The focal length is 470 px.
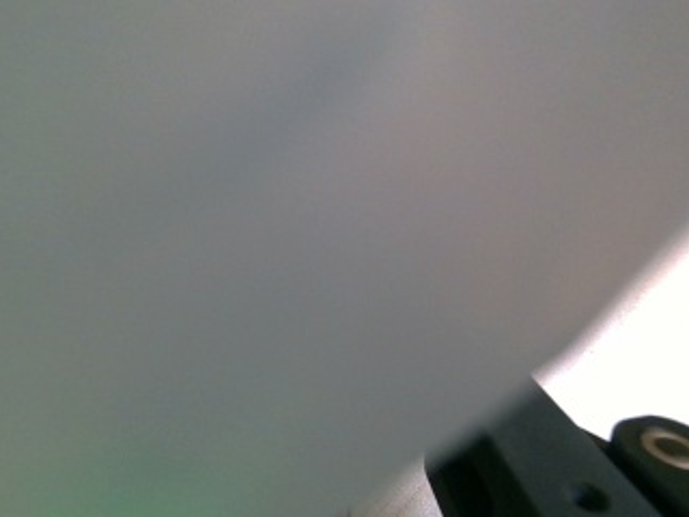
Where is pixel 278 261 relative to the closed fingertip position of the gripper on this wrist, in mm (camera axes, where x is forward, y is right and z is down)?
(10, -24, -6)

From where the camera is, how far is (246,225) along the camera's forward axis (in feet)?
0.432

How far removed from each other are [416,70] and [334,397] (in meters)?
0.127

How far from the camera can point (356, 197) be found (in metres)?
0.139

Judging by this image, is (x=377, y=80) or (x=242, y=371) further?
(x=377, y=80)

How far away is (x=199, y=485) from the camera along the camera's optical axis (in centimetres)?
8.7

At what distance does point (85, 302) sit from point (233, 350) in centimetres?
4.2

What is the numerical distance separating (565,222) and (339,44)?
0.104 meters

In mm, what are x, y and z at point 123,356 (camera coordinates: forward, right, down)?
(103, -50, 22)

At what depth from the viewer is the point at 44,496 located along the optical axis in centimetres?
8.6

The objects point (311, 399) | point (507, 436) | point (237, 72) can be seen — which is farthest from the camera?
point (237, 72)

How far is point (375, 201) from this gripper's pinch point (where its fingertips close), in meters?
0.034

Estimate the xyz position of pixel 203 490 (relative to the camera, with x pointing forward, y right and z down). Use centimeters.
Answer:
(8.6, -2.7, 4.4)

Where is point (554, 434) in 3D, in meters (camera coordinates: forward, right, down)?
(0.064, 0.028, 0.024)

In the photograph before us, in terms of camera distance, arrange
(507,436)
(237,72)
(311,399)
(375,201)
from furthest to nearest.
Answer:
(237,72) → (375,201) → (311,399) → (507,436)

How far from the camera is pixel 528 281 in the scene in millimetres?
116

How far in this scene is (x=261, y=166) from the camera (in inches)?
5.81

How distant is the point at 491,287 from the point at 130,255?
0.095 meters

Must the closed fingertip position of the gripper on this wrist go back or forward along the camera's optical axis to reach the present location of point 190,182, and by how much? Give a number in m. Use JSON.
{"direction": "forward", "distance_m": 0.030}

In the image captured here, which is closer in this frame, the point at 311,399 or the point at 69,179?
the point at 311,399

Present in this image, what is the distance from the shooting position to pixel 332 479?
0.087 metres

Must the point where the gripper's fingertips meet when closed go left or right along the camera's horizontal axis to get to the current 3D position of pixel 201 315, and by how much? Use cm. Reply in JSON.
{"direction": "left", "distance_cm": 4.1}

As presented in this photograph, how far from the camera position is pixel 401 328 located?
0.105m

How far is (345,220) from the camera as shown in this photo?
0.132 m

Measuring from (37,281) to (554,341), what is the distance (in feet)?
0.419

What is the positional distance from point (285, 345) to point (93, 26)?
0.493 ft
